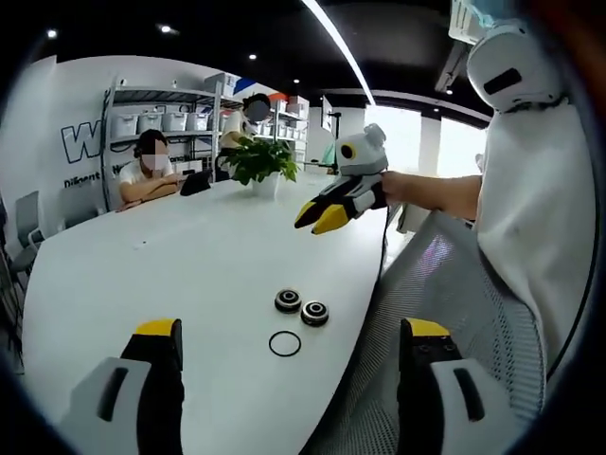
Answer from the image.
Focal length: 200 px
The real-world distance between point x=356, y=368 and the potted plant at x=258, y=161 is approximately 88cm.
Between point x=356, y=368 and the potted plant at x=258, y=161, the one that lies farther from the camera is the potted plant at x=258, y=161.
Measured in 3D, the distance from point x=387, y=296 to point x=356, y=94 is 577cm.
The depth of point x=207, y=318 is 27cm.
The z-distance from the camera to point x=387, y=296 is 33cm.
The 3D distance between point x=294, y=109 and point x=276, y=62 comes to 126cm.
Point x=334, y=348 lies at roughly 24cm from the camera.
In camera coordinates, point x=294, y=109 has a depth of 408cm.
